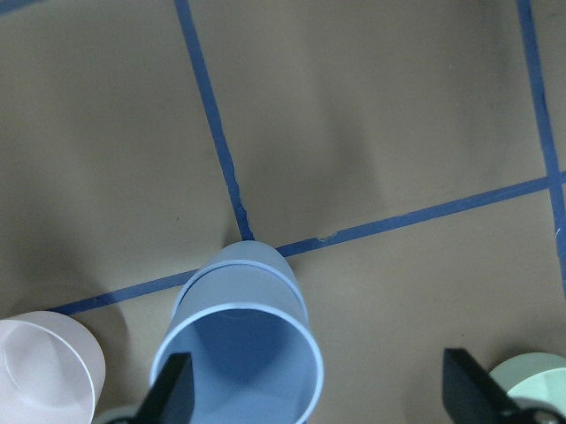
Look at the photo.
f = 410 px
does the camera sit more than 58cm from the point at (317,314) nope
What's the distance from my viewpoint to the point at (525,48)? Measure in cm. 30.2cm
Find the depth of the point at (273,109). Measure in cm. 31.4cm
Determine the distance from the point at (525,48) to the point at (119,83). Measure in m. 0.305m
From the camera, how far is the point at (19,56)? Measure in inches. 12.3in
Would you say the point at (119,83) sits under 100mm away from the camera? nope
